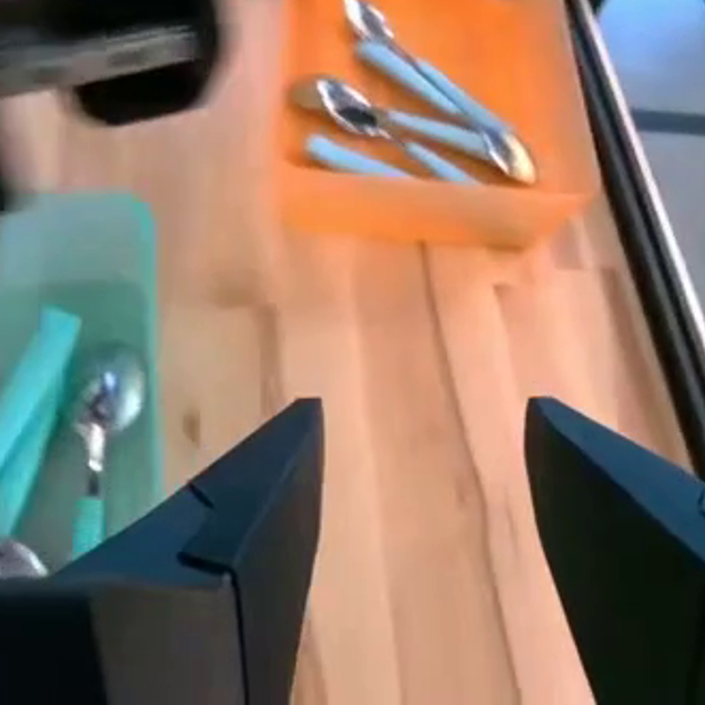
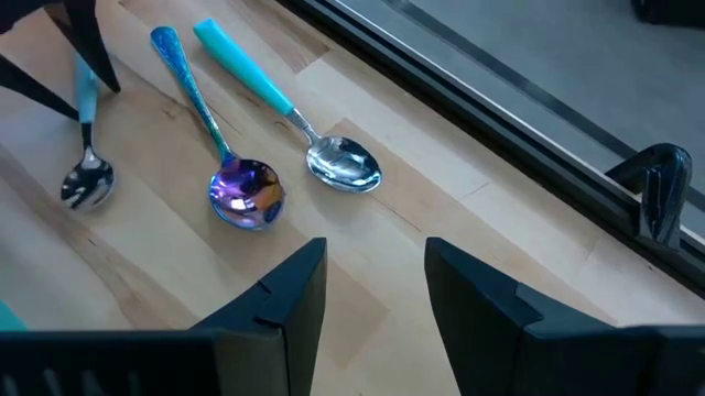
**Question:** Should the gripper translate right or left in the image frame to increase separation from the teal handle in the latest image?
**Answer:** Right

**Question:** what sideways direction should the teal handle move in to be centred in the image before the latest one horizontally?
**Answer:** Right

